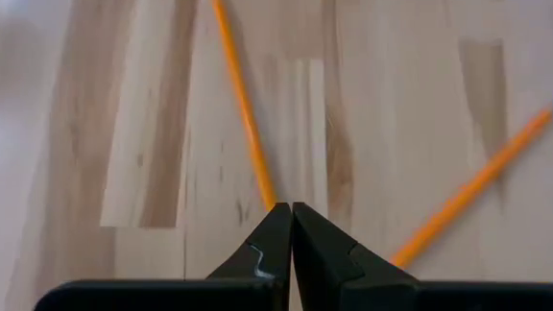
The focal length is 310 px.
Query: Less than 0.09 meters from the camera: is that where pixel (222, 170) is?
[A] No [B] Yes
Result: A
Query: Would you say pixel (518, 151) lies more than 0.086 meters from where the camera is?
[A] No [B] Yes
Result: B
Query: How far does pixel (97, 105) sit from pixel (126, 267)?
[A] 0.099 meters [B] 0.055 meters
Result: A
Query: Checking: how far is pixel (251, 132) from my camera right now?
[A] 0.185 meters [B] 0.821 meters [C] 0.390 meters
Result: A
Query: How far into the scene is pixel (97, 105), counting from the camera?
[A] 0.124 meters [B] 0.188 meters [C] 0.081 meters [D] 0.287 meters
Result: B
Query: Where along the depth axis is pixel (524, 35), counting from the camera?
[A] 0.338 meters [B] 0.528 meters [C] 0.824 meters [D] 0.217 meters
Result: D
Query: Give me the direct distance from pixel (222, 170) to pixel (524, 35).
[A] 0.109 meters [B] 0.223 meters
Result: B
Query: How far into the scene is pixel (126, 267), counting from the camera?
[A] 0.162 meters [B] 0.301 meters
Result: A
